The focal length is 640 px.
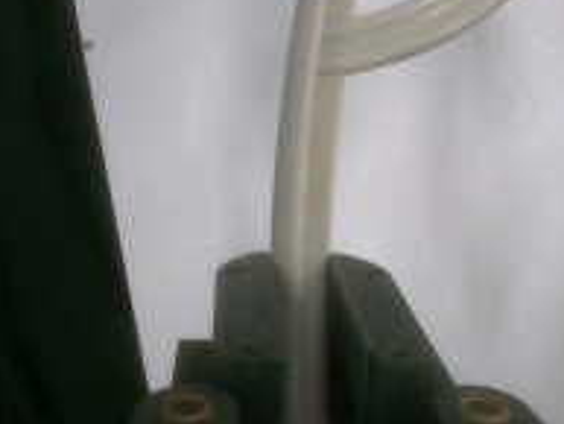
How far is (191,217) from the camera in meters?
0.179

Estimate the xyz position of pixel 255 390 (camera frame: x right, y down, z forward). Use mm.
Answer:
(-3, 20, 70)

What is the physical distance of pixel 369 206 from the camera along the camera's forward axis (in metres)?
0.173

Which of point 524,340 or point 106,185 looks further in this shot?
point 106,185

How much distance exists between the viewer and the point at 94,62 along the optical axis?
19.6cm

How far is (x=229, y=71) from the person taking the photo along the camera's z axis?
0.188m

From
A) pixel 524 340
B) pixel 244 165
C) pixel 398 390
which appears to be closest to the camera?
pixel 398 390

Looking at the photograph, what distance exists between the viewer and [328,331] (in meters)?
0.092

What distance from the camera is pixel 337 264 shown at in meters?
0.096

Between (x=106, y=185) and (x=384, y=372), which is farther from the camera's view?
(x=106, y=185)

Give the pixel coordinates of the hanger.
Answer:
(308, 133)

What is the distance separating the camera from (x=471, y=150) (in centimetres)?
17.2

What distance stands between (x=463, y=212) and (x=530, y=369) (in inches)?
1.67

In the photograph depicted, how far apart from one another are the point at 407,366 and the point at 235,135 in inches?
4.82

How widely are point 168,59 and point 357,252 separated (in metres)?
0.081

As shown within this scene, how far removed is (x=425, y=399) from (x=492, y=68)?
0.129 meters

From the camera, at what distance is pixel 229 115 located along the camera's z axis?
185 millimetres

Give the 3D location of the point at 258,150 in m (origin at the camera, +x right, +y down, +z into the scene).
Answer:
(-0.007, -0.017, 0.181)
